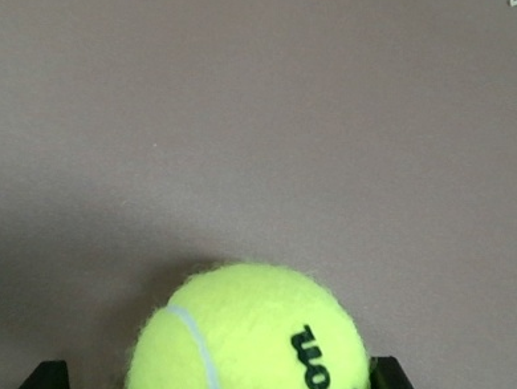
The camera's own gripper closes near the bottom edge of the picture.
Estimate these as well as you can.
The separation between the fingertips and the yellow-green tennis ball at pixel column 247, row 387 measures 0.044 meters.
